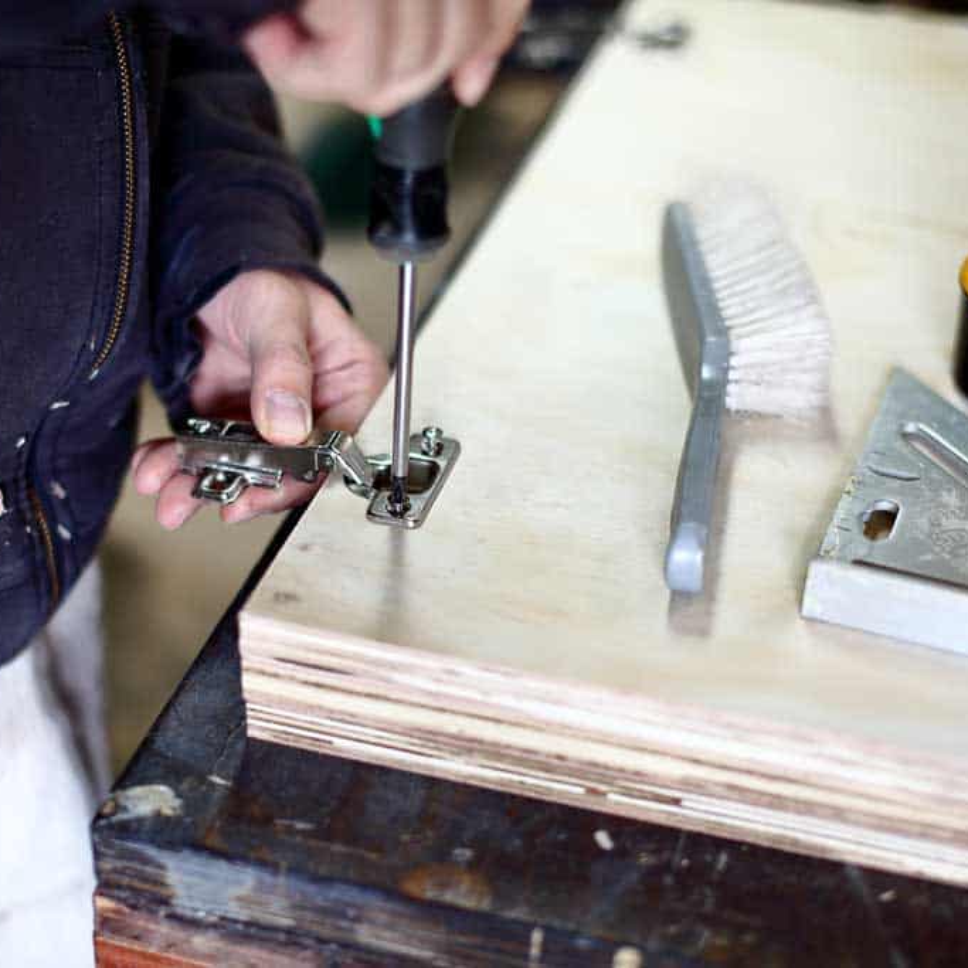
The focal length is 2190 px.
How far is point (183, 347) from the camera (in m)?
1.09
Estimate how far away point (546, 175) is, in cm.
123.4
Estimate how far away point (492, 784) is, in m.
0.88
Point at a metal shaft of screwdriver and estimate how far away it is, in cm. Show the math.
Location: (401, 389)
Edges: (396, 510), (407, 264)
Size in the image = sqrt((407 - 396)^2 + (510 - 264)^2) = 246 px
Actual size ≈ 10.4 cm
Distance = focal length * actual size / size in the image = 2190 * 10.4 / 246 = 92.6 cm
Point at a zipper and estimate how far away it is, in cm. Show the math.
Location: (121, 267)
Edges: (50, 607), (121, 19)
Size in the image = sqrt((121 - 50)^2 + (607 - 19)^2) = 592 px
Actual size ≈ 26.8 cm
Distance = focal length * actual size / size in the image = 2190 * 26.8 / 592 = 99.1 cm
